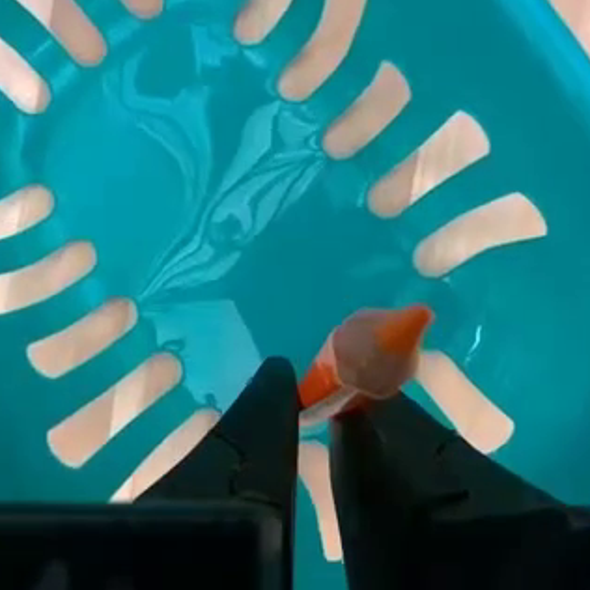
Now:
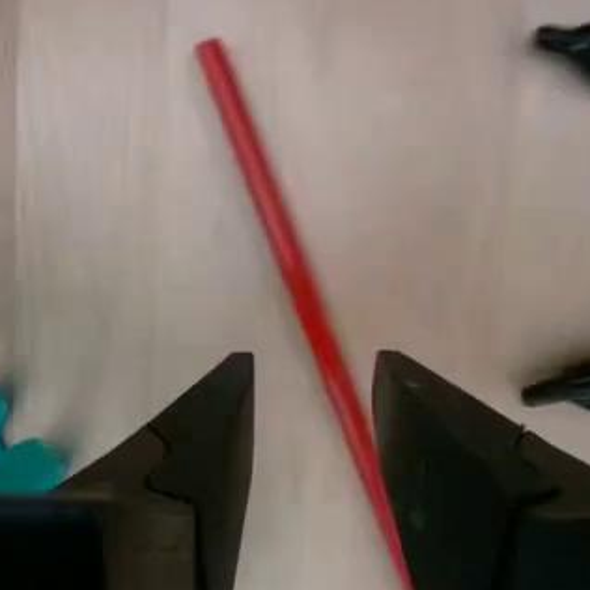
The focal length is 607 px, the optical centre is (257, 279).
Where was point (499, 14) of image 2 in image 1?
out of view
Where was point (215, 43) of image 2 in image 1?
out of view
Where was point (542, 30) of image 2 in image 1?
out of view
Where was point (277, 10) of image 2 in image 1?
out of view
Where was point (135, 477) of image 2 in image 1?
on the gripper
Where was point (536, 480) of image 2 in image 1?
on the gripper
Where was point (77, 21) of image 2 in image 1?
out of view
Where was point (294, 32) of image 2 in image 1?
out of view
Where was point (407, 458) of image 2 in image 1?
on the gripper
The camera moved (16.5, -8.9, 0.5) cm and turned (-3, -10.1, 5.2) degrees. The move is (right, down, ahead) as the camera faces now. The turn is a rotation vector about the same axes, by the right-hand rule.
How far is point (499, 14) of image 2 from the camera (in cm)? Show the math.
Match in image 1: out of view, so can't triangulate
Depth by eye ≈ 14.7 cm
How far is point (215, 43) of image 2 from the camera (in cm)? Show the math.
Match in image 1: out of view, so can't triangulate
Depth by eye ≈ 16.3 cm
